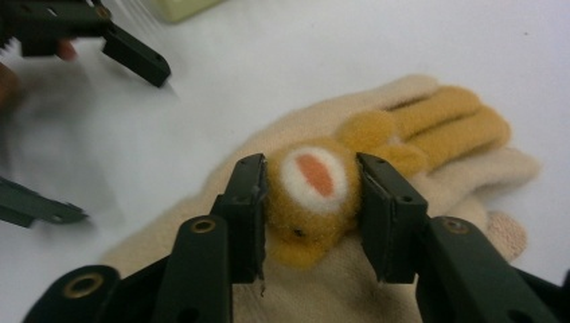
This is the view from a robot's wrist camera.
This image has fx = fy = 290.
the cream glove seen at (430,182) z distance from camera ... 11.7 cm.
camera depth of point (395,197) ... 7.4 cm.
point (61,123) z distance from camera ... 18.8 cm.
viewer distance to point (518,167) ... 13.8 cm.
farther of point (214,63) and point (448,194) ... Point (214,63).
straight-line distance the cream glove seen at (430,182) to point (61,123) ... 21.8 cm.
